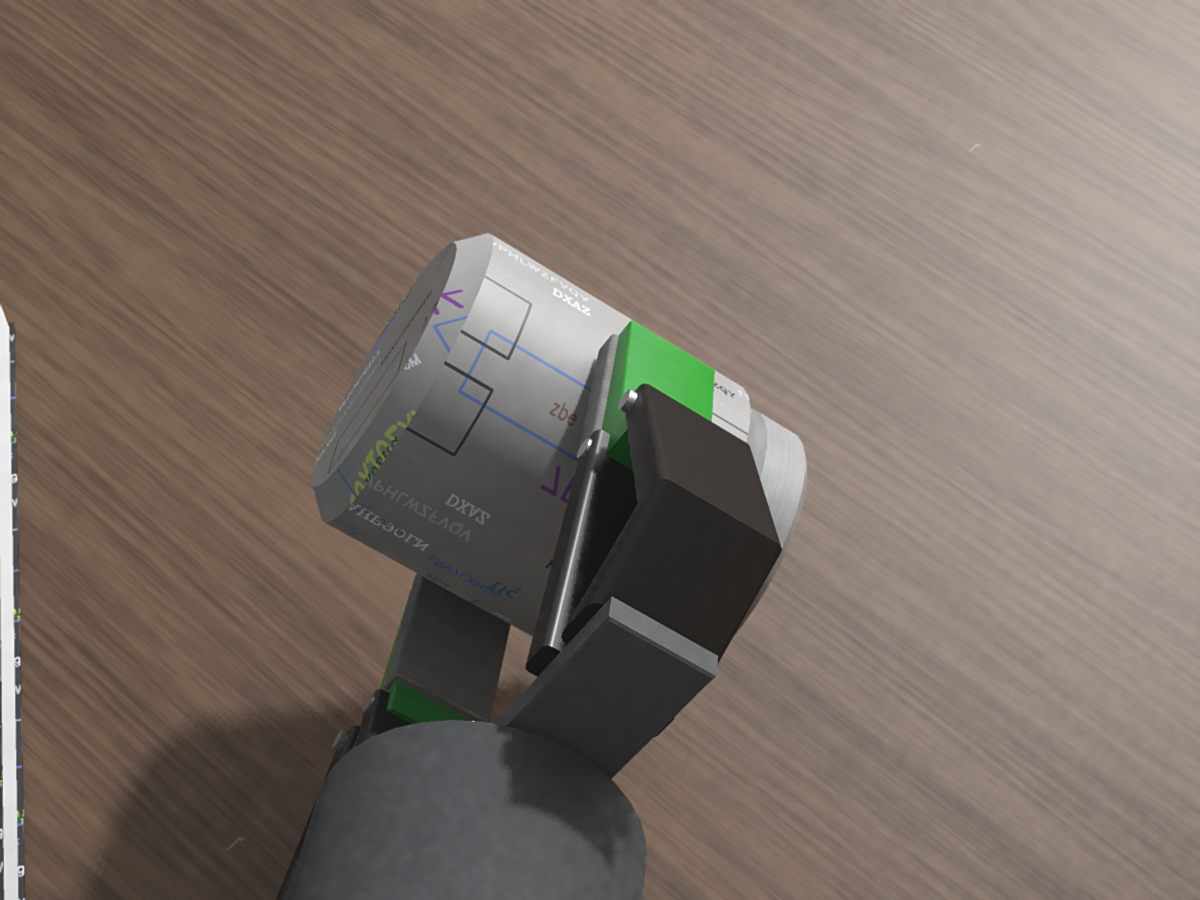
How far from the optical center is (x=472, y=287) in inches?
16.15

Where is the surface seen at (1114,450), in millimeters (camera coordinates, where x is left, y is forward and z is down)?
(-150, 550, 0)

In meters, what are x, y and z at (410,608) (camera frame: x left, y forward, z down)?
(0.045, 0.448, 0.038)

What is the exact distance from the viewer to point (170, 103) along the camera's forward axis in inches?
24.40

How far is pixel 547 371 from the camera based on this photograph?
41.0 cm

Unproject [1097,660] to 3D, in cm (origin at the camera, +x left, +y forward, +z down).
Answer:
(-13.4, 51.0, 5.7)

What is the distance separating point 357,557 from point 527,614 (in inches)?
4.17

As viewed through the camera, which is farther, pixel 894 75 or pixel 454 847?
pixel 894 75

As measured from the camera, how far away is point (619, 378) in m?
0.394

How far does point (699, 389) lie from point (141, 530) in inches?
7.65

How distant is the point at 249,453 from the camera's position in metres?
0.541

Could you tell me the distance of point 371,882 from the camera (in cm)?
31.1

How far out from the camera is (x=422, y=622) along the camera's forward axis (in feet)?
1.458

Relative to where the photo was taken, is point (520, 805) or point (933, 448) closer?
point (520, 805)

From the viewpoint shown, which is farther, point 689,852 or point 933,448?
point 933,448

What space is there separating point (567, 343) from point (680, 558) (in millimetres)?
98

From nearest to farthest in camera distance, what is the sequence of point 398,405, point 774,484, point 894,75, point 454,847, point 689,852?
point 454,847
point 398,405
point 774,484
point 689,852
point 894,75

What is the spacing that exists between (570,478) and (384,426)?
0.136 ft

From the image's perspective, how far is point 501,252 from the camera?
1.388ft

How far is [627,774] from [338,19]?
0.295 m

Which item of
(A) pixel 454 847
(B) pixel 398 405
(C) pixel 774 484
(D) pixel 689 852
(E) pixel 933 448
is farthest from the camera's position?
(E) pixel 933 448

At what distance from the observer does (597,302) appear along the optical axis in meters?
0.435

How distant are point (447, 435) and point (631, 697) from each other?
0.094 meters
